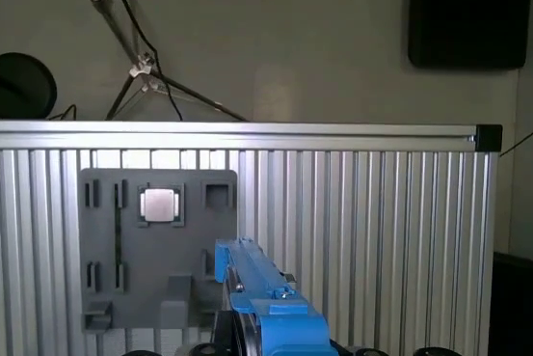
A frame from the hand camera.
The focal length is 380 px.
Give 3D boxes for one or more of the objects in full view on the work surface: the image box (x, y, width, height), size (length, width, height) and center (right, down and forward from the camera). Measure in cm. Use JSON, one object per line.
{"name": "gray plastic tray", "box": [79, 169, 158, 163], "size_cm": [21.3, 20.2, 14.8], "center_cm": [-13.2, 9.5, 43.3]}

